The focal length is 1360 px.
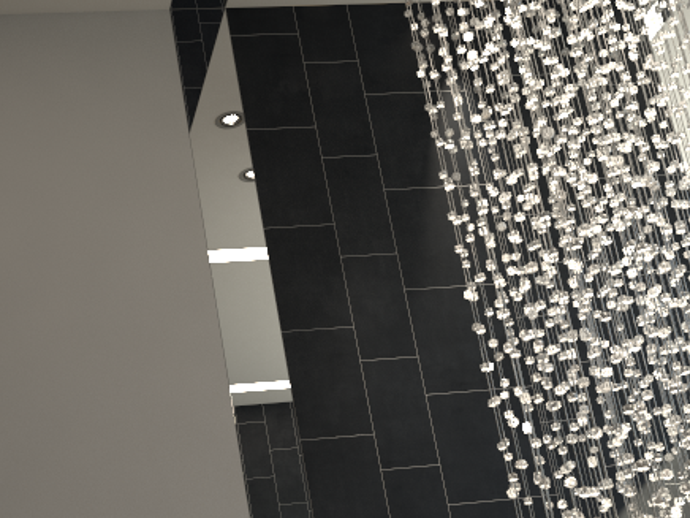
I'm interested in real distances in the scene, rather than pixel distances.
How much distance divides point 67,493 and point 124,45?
7.94 feet

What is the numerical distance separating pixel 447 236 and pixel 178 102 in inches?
59.9

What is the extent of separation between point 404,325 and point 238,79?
1551mm

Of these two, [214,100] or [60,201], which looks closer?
[60,201]

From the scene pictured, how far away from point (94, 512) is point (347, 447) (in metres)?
1.25

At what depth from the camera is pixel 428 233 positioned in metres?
7.10

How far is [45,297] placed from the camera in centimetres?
641

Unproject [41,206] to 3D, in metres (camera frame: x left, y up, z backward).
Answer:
(1.47, 0.26, -6.62)

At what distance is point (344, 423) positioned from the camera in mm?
6515

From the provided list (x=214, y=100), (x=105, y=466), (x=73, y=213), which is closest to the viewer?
(x=105, y=466)

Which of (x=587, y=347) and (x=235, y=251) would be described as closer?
(x=587, y=347)

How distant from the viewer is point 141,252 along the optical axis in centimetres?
665

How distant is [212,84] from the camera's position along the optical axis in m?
7.18

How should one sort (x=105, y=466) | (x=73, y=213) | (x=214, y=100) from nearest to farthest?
(x=105, y=466) → (x=73, y=213) → (x=214, y=100)

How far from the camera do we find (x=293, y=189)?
702 cm

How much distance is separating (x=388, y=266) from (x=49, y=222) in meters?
1.69

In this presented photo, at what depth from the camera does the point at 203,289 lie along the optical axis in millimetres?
6643

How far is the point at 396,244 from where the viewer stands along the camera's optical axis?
7.03 m

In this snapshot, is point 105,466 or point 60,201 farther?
point 60,201

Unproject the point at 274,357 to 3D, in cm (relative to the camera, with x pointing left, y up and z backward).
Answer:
(34, -47, -658)

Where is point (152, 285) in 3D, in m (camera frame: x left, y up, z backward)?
(0.92, -0.13, -6.58)

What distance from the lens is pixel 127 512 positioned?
604 centimetres

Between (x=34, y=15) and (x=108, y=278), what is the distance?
4.94 ft
